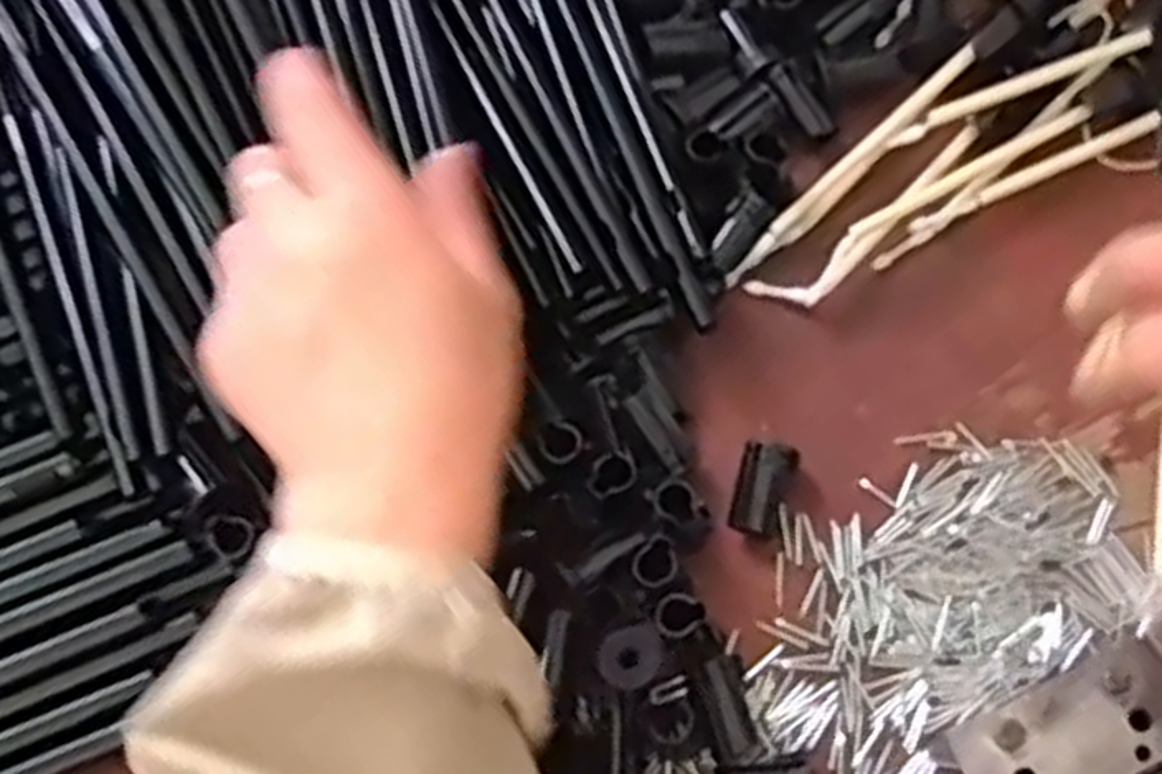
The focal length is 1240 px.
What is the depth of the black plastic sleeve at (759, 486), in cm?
47.3
